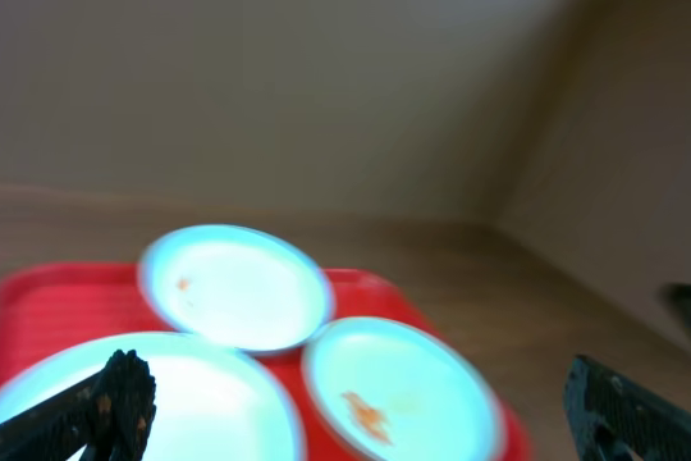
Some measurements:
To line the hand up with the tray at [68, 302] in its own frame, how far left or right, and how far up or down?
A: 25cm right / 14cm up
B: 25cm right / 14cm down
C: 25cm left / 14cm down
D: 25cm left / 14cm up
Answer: C
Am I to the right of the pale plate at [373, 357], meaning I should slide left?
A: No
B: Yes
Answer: A
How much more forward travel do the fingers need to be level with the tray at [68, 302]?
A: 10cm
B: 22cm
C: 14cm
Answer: B
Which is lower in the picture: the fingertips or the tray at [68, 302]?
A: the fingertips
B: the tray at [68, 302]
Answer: A
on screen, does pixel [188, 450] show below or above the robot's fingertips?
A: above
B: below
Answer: B
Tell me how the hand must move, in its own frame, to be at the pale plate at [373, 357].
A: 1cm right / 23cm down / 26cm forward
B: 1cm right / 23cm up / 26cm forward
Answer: A
